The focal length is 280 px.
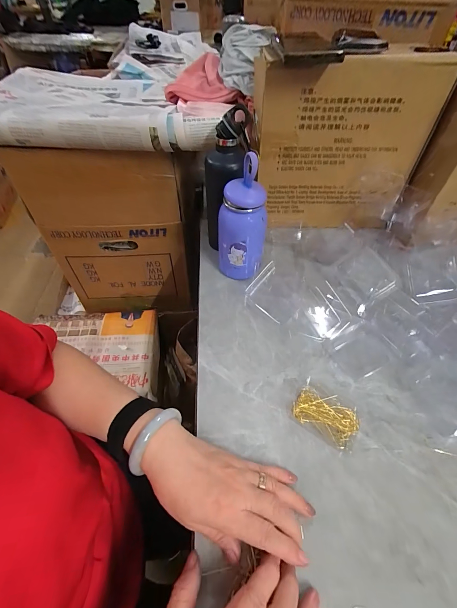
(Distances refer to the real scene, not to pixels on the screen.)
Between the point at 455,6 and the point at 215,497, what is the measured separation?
845 millimetres

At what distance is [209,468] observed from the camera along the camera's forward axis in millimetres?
258

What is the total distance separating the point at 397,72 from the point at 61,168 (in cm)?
58.0

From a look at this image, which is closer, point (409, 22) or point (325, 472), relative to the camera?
point (325, 472)

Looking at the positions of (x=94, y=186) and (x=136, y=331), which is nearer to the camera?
(x=94, y=186)

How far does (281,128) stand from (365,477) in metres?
0.500

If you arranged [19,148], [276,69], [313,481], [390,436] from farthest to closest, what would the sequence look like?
[19,148] > [276,69] > [390,436] > [313,481]

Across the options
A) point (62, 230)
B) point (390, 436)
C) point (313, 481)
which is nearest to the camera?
point (313, 481)

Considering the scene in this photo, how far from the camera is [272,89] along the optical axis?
41.5 cm

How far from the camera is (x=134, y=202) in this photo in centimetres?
58.9

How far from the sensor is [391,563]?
25.5cm

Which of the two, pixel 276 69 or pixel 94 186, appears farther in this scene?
pixel 94 186

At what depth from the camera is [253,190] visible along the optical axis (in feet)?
1.270

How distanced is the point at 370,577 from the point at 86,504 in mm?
260

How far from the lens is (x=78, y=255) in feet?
2.226

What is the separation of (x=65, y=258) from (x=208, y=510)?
65.6 centimetres

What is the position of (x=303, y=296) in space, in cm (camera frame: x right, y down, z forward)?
(12.3, -1.3, 45.7)

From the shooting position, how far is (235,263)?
454 mm

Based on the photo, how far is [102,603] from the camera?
0.903 feet

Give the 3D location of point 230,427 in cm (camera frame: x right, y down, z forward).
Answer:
(0.3, 14.6, 32.9)

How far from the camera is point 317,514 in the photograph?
10.75 inches

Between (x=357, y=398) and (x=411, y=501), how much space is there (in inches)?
4.30

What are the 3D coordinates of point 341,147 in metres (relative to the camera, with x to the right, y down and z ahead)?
(0.193, -0.267, 0.476)
